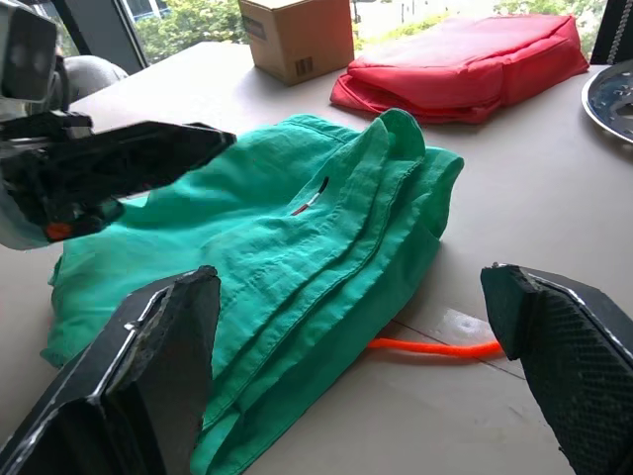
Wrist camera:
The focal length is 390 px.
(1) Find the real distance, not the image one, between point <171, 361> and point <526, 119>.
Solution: 38.5 centimeters
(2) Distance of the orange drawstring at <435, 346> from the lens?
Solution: 19.8 centimeters
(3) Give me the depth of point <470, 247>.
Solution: 24.6 centimeters
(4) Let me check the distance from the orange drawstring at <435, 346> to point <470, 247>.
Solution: 7.8 centimeters
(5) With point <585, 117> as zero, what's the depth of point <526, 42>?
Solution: 5.1 centimeters
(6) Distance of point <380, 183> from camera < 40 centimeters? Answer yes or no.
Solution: yes
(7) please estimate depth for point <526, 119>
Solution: 35.6 centimeters
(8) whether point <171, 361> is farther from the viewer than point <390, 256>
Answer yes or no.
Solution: no
